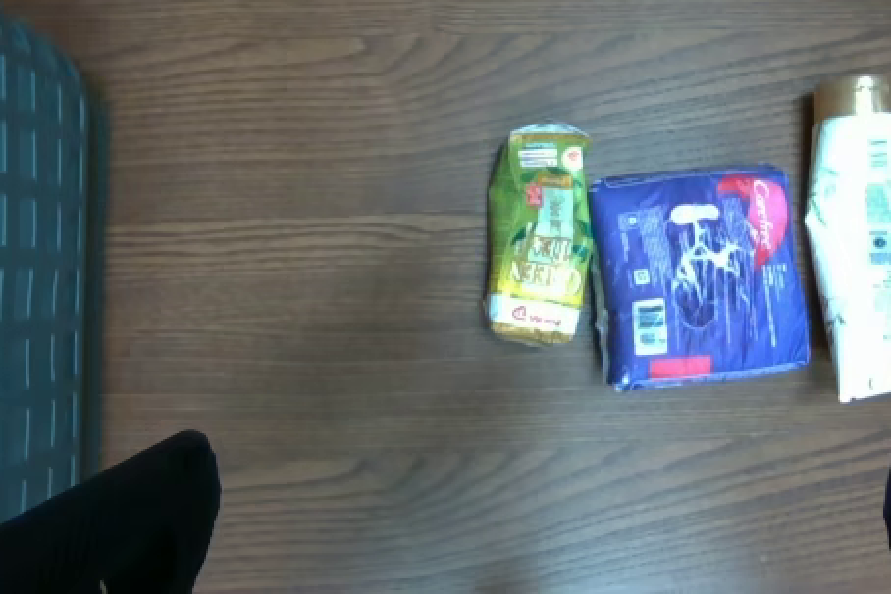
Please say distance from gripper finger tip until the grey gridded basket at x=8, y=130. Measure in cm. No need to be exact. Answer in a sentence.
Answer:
The grey gridded basket at x=8, y=130 is located 37 centimeters from the end effector's fingertips.
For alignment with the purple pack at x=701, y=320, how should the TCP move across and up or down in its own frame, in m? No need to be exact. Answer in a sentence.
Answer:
To center the purple pack at x=701, y=320 on the tool axis, the gripper moves 0.10 meters to the right and 0.13 meters down.
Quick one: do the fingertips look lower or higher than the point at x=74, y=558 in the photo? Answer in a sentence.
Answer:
The fingertips are higher in the photo.
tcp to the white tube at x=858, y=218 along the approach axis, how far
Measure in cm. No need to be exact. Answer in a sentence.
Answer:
The approach-axis offset between the TCP and the white tube at x=858, y=218 is 31 centimeters.
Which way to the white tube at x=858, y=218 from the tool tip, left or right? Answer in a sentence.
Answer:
Relative to my fingers, the white tube at x=858, y=218 is on my right.
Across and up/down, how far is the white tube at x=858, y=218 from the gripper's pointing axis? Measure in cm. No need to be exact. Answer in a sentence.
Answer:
The in-plane displacement from the gripper axis to the white tube at x=858, y=218 amounts to 21 centimeters to the right and 9 centimeters down.
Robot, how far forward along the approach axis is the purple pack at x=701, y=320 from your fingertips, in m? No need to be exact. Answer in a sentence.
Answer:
The axial distance from the jaws to the purple pack at x=701, y=320 is 0.25 meters.
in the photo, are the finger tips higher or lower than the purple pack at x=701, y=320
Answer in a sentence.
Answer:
The finger tips are lower in the photo.
